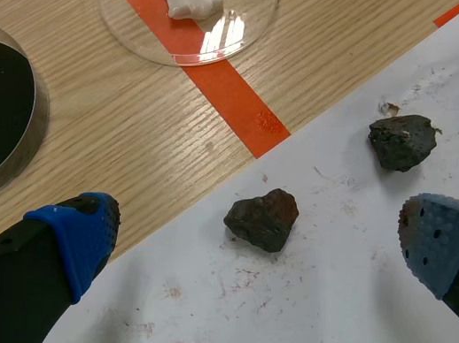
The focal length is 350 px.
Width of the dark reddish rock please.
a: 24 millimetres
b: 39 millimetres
a
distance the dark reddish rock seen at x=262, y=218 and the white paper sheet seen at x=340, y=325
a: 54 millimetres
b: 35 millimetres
a
